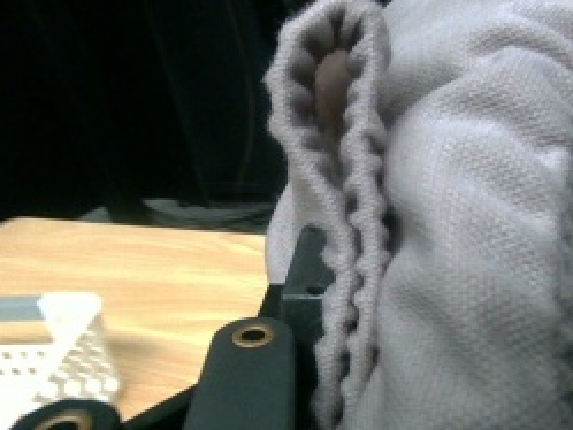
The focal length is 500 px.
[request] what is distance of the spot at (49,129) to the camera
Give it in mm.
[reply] 1471
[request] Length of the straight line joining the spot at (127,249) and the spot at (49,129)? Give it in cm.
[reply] 106.7
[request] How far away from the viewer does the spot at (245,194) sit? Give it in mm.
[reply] 1601
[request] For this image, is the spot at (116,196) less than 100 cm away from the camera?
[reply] no
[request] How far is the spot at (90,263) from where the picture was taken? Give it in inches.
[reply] 21.4
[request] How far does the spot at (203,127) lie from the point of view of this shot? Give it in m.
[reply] 1.491
